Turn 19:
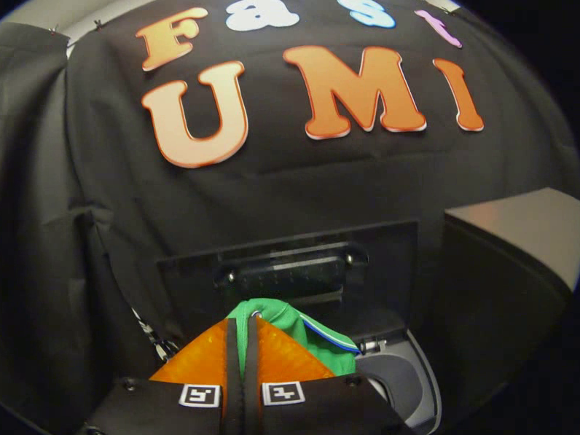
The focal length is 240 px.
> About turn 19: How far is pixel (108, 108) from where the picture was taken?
45.9 cm
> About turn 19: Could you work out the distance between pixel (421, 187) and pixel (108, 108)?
92.3 cm
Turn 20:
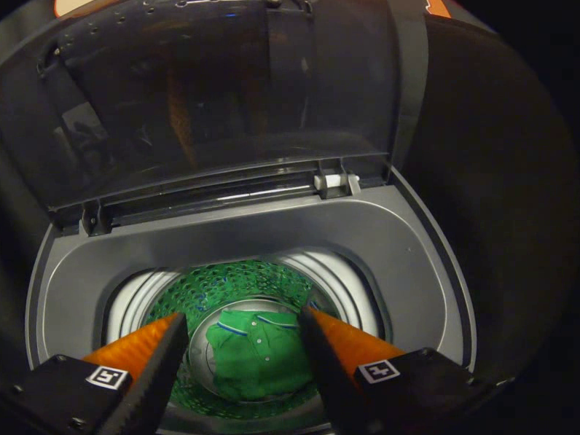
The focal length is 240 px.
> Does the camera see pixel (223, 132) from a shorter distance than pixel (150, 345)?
no
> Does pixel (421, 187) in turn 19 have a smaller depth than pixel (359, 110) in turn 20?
no
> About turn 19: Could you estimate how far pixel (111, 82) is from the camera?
44.0 cm
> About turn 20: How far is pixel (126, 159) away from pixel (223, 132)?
11.5 cm
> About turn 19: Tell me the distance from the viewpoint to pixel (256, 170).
53.5 cm
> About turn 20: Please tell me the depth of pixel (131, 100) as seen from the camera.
15.9 cm
